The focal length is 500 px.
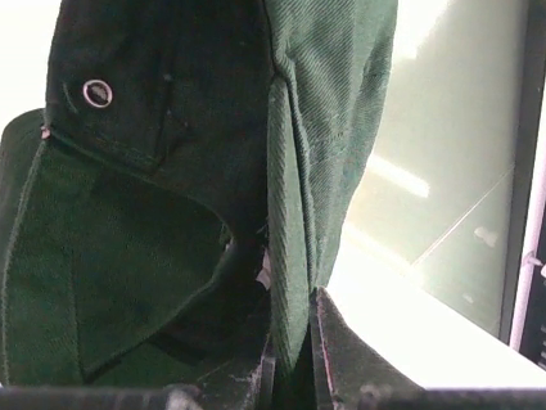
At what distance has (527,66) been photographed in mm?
1286

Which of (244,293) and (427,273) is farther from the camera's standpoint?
(427,273)

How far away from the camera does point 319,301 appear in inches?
5.07

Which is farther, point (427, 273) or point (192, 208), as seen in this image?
point (427, 273)

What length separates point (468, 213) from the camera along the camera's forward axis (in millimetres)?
1465

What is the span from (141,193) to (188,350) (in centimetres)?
5.2

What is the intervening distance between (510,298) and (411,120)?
1201 millimetres

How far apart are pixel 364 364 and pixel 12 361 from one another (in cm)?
11.7

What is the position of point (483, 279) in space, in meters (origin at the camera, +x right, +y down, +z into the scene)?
(0.781, 0.275, 1.781)

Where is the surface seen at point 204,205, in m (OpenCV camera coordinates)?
(-0.020, 0.000, 0.150)

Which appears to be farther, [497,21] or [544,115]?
[544,115]

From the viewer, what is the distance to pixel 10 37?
55.3 cm

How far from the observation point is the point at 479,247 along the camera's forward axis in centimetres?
162.5

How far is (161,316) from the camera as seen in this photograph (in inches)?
6.25

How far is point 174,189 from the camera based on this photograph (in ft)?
0.489

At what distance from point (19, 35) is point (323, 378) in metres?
0.588

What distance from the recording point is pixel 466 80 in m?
1.161
